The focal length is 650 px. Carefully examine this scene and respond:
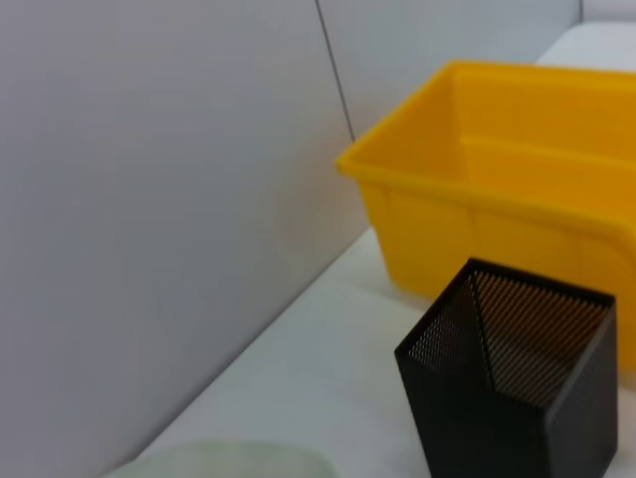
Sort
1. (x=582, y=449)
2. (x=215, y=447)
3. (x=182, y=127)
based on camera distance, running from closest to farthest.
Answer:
(x=582, y=449)
(x=215, y=447)
(x=182, y=127)

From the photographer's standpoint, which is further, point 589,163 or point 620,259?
point 589,163

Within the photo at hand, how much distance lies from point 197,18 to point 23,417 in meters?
0.251

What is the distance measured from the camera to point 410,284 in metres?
0.473

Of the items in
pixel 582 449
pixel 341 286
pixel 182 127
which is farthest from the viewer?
pixel 341 286

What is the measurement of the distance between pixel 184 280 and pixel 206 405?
3.56 inches

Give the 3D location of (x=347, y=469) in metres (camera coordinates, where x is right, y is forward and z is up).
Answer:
(0.017, 0.383, -0.134)

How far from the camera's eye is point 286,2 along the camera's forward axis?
441 mm

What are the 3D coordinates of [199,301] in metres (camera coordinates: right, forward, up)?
(-0.081, 0.447, -0.043)

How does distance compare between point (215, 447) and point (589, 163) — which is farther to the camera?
point (589, 163)

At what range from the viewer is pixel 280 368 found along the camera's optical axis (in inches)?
18.19

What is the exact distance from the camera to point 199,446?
350 millimetres

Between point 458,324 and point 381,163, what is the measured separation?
149 mm

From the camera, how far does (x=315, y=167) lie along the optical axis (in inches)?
19.68

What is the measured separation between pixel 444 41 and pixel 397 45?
0.070 metres

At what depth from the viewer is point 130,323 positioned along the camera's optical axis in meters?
0.410

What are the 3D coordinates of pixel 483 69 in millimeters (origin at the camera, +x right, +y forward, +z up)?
(117, 467, 120)

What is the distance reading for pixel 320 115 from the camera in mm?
491

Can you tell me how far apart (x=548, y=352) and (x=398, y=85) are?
0.946ft

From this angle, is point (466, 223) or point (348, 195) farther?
point (348, 195)

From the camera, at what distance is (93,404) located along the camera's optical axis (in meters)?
0.404

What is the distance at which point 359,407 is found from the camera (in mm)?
416

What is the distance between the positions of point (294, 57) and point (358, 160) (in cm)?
9.1
